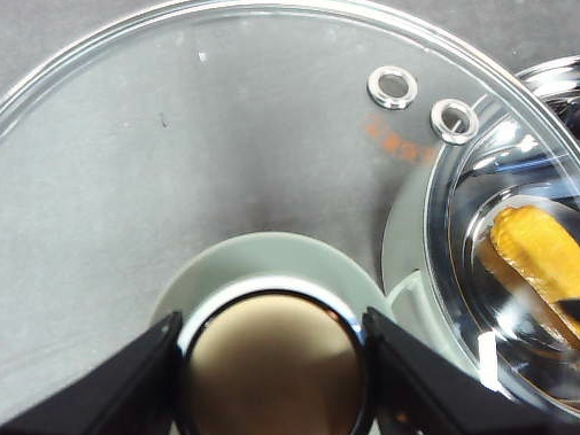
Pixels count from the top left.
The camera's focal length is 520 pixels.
The camera's distance to the spot at (501, 335) is greater than its distance to the spot at (497, 399) by 287 mm.
The camera's distance to the spot at (495, 9) is greater than its distance to the spot at (15, 278) by 72 mm.
The camera's distance to the spot at (493, 378) is greater than its distance to the spot at (339, 328) by 181 mm.
The lid near (185, 165) appears at a camera distance of 472 mm.
In camera coordinates, the spot at (4, 382) has a depth of 418 mm.
The vector from the lid near (185, 165) to the spot at (501, 335) has a length of 293 mm.
